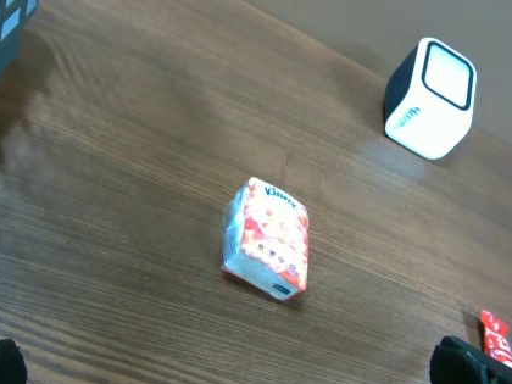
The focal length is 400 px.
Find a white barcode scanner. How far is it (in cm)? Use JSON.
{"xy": [430, 87], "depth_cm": 45.0}
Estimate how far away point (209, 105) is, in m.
0.365
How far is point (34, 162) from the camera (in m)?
0.252
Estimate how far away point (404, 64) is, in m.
0.500
